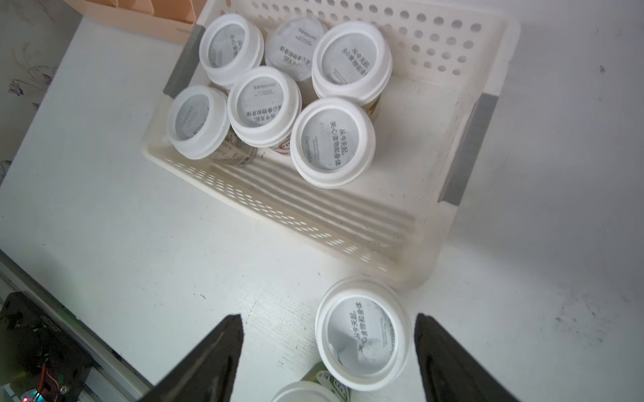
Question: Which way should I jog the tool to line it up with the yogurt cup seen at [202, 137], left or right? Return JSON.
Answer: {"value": "left"}

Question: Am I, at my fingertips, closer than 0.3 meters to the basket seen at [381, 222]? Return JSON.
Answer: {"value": true}

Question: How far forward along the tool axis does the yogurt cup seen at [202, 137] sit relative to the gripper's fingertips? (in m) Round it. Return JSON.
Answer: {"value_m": 0.15}

